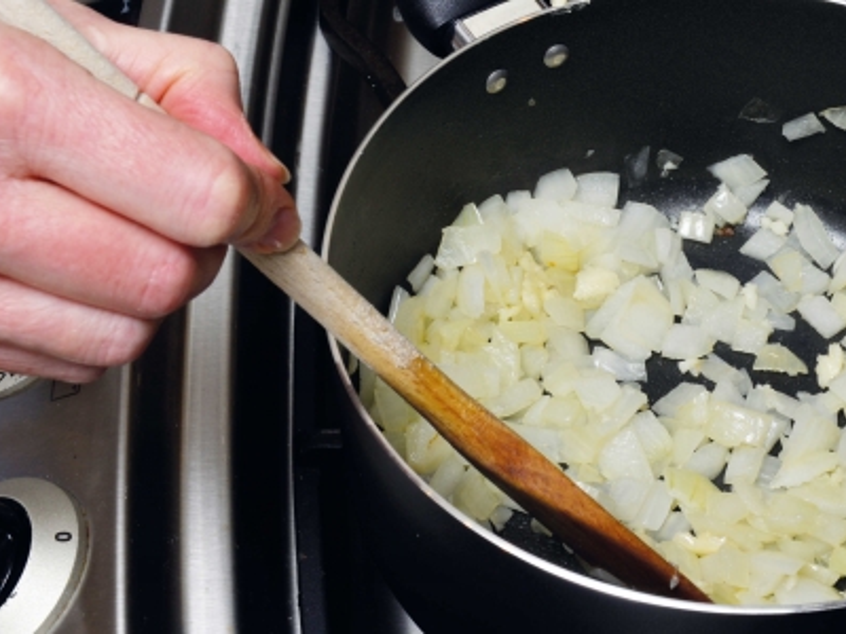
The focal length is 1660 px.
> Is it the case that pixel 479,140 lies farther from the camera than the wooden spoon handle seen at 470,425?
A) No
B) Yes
B)
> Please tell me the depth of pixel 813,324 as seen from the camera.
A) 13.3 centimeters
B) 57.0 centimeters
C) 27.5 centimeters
B)
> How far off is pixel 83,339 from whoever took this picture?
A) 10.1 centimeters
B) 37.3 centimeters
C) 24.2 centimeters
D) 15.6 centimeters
B)
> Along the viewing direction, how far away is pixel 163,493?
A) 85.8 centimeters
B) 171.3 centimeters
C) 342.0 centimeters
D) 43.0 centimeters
D)
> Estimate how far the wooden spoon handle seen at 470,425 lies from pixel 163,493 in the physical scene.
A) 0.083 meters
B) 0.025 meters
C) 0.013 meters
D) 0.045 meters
A)
